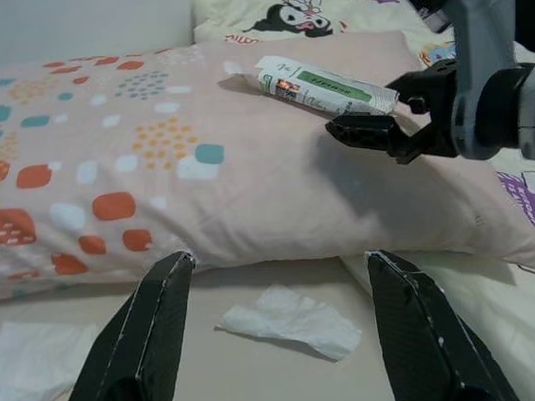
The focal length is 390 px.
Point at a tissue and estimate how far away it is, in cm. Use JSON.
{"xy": [282, 314], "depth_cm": 36.7}
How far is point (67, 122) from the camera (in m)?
0.37
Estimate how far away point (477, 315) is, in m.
0.34
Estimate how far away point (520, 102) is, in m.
0.23
